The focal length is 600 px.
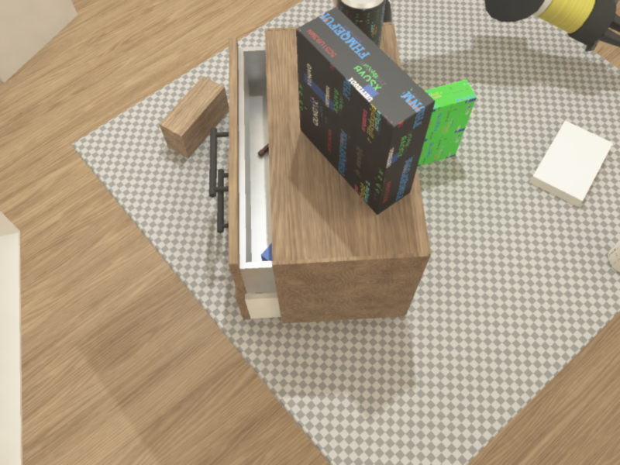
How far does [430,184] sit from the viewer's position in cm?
107.8

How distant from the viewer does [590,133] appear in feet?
3.594

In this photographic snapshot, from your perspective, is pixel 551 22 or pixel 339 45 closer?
pixel 339 45

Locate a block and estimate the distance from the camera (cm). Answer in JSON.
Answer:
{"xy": [194, 116], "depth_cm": 106.3}

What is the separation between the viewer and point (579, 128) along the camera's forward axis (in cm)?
110.1

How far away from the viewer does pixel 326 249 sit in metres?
0.762

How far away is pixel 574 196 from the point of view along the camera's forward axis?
40.87 inches

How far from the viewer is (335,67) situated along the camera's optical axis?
64.8cm

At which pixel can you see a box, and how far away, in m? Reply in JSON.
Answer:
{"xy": [360, 108], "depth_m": 0.651}

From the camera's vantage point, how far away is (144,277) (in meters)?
1.805

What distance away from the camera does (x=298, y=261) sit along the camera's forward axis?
2.476 feet

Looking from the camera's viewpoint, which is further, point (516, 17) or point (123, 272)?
point (123, 272)

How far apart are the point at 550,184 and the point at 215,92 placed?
61.5 centimetres

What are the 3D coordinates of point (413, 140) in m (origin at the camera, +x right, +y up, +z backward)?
(0.115, 0.102, -0.670)

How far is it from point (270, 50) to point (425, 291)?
1.484 feet

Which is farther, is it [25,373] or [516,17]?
[25,373]

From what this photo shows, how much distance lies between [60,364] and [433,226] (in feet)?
3.889

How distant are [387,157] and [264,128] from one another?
37.0cm

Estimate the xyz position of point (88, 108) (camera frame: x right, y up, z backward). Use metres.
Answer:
(-0.767, 0.431, -2.089)
